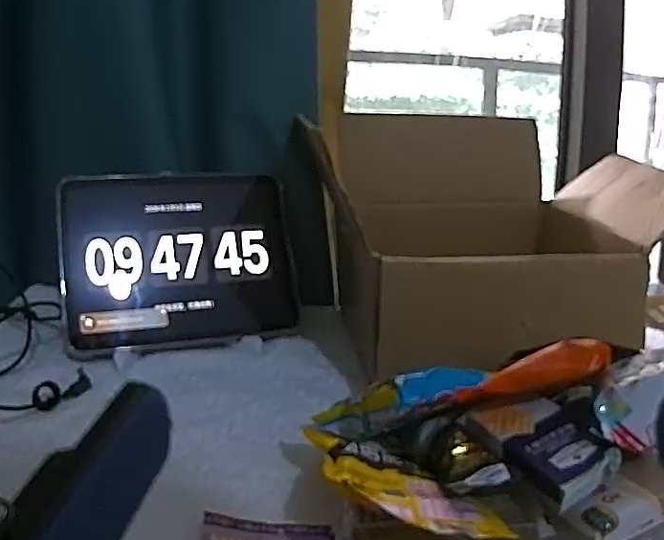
- Which is farther from the spot the photo was taken from, point column 296, row 444 or point column 281, row 64?
- point column 281, row 64
- What is the Euclidean distance between point column 19, row 211 and point column 3, row 75 in cm? No need to be exact. Spell it out.
- sixteen centimetres
- Which is further into the scene, point column 19, row 211 or point column 435, row 49?
- point column 435, row 49
- I need to know: is point column 468, row 23 nearer the camera than point column 3, row 75 is? (Y/N)
- N
- Give an estimate of the distance between point column 435, row 49 and point column 481, row 33. (in cm) No need to be exact. Spell it out.
- seven centimetres
- dist point column 296, row 444 to point column 468, row 23 in cm? No need to be exact. Spell it out.
- sixty-five centimetres
- What's the distance to point column 481, row 33 from the camera position in cm? No need to be exact. Spell it out.
- eighty centimetres
